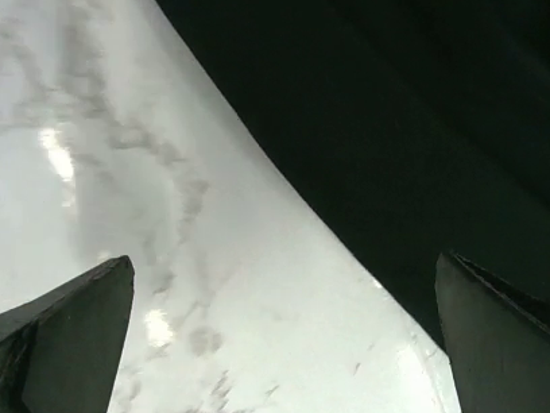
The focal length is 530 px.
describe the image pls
A close-up from a gripper camera shows a glossy white marble-look surface with grey veins, a large dark area that looks like fabric across the upper right, and a gripper finger at each lower side.

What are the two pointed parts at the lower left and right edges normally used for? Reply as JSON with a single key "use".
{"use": "gripping and holding objects"}

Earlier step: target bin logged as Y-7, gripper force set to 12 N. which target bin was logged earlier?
Bin Y-7

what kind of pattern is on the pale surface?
It has irregular grey veining like marble.

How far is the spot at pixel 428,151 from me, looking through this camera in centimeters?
20.1 cm

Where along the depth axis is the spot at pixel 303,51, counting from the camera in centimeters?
18.0 cm

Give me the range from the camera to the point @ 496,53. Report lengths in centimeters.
19.5 cm

